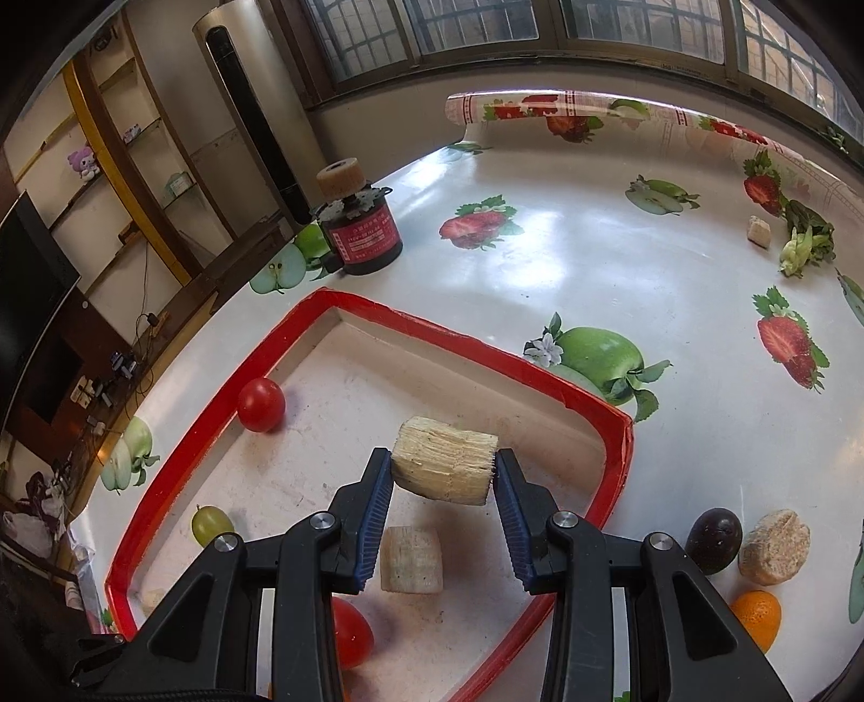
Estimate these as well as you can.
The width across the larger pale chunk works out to 38 millimetres.
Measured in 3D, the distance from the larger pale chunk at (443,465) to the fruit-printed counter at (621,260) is 194 millimetres.
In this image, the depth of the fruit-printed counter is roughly 204 millimetres.
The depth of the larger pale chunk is 113 millimetres.
